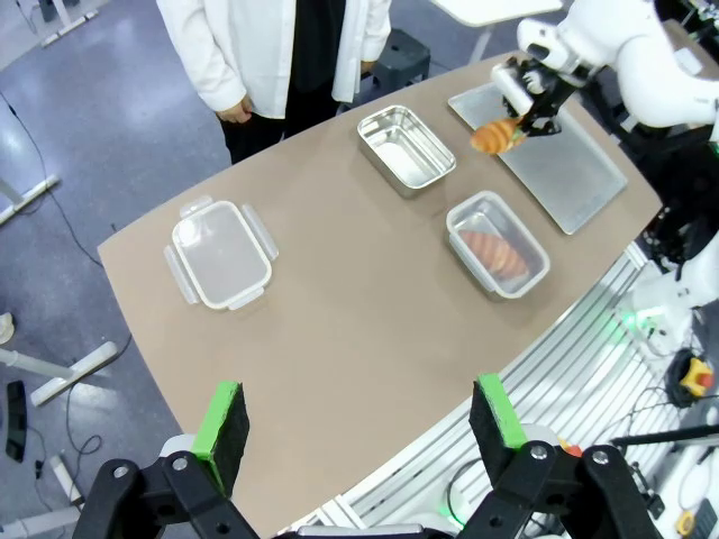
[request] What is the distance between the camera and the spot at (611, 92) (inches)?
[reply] Approximately 91.9 inches
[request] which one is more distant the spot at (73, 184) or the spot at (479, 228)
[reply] The spot at (73, 184)
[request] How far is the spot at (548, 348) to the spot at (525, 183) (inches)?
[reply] Approximately 14.5 inches
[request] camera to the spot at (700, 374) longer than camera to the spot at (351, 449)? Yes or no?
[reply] Yes
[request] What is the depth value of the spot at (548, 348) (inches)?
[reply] Approximately 32.9 inches
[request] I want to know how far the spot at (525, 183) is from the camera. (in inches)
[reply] Approximately 31.9 inches
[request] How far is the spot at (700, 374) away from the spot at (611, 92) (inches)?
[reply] Approximately 94.6 inches
